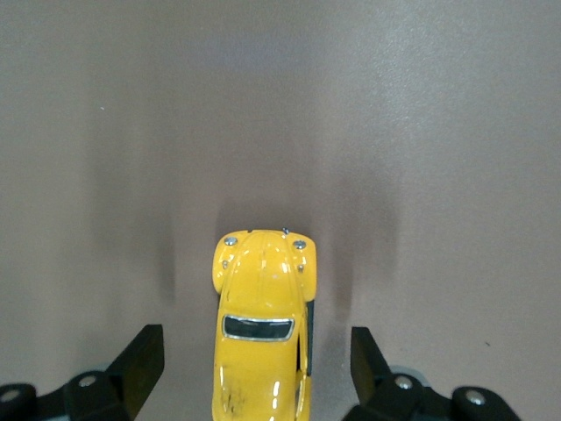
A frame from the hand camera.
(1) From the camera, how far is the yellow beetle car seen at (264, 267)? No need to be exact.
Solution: Around 14 cm.
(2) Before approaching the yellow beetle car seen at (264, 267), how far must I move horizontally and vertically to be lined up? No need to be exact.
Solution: 0 cm to the right and 4 cm up.
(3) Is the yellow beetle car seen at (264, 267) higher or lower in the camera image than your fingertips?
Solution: Higher.
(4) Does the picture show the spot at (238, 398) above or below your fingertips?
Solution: Below.
